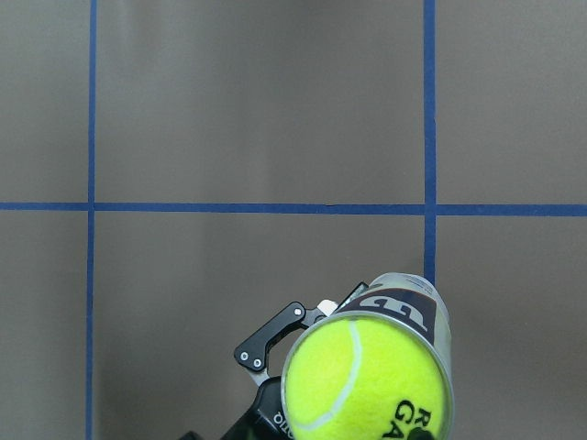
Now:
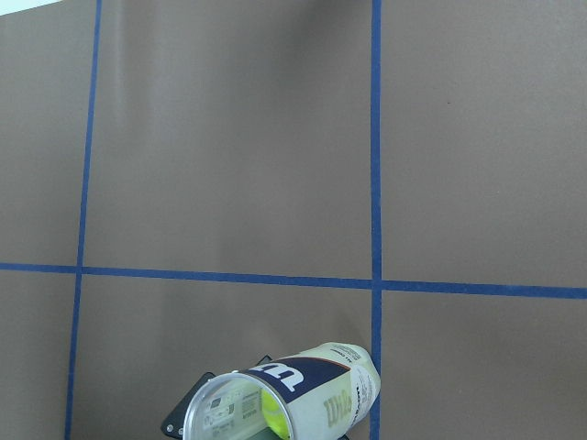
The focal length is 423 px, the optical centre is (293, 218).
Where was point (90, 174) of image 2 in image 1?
[97, 100]
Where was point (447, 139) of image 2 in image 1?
[516, 39]
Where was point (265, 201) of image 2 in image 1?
[300, 121]
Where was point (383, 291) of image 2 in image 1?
[438, 217]
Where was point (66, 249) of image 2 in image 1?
[75, 185]
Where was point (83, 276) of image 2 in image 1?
[96, 213]
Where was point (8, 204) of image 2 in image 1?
[7, 138]
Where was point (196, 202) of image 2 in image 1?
[220, 125]
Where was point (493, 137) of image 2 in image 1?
[572, 35]
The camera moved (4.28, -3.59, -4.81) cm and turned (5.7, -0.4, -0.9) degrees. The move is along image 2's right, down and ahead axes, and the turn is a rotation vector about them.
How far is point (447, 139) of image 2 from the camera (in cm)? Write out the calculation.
Same point in image 1: (516, 39)
Lens distortion: small
Without the rotation = (516, 39) rotated by (-5.7, 0.4, 0.9) degrees = (514, 90)
Disparity in x = 514 - 447 = 67 px
Pixels from centre = 514 - 293 = 221 px
Depth = (focal length · move right - pixels from centre · move ahead) / disparity = (423 · 4.28 - 221 · (-4.81)) / 67 = (1810.44 - (-1063.01)) / 67 = 2873.45 / 67 = 42.9 cm
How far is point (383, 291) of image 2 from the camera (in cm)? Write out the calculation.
Same point in image 1: (438, 217)
Lens distortion: small
Without the rotation = (438, 217) rotated by (-5.7, 0.4, 0.9) degrees = (442, 262)
Disparity in x = 442 - 383 = 59 px
Pixels from centre = 442 - 293 = 149 px
Depth = (focal length · move right - pixels from centre · move ahead) / disparity = (423 · 4.28 - 149 · (-4.81)) / 59 = (1810.44 - (-716.69)) / 59 = 2527.13 / 59 = 42.8 cm
